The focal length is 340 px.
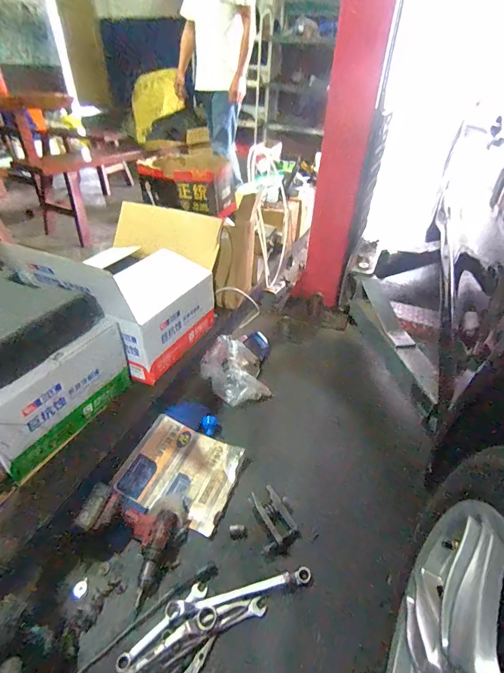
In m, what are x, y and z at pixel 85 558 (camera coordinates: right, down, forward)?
(-0.402, 0.534, 0.825)

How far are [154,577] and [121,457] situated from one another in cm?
34.3

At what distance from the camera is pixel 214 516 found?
3.088 ft

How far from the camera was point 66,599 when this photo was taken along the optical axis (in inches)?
30.19

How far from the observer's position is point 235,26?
2159mm

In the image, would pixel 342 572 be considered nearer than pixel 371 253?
Yes

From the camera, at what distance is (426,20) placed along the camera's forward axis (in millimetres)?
1717

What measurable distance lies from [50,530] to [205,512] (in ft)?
1.244

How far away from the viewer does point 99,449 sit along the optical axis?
1011 millimetres

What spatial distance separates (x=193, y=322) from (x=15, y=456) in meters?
0.680

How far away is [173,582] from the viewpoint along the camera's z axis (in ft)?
2.674

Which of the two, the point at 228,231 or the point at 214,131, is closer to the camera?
the point at 228,231

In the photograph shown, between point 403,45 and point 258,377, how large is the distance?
191.1cm

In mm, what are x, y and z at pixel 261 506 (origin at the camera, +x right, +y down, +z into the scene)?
(27, 473, 955)

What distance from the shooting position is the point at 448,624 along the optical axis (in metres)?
0.446

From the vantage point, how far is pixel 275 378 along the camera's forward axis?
1369 mm

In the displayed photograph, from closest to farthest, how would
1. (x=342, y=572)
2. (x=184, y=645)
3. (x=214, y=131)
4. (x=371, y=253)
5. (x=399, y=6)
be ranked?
(x=184, y=645)
(x=342, y=572)
(x=399, y=6)
(x=371, y=253)
(x=214, y=131)

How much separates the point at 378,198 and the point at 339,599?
6.877 feet

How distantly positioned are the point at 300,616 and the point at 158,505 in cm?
45.3

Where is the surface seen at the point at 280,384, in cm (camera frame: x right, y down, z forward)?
(11.3, 18.6, 133.8)

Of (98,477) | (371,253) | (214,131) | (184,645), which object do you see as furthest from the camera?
(214,131)

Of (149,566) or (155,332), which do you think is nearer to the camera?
(149,566)

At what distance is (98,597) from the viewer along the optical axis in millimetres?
786
